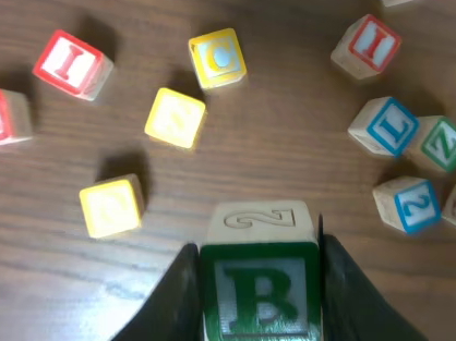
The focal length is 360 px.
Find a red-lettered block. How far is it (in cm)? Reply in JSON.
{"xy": [73, 67], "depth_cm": 20.7}
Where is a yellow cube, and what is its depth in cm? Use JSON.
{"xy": [214, 47], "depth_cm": 22.0}
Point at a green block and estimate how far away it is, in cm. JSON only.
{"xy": [260, 276], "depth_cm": 8.6}
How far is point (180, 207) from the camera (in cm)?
24.9
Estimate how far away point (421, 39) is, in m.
0.27
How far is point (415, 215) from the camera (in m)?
0.24
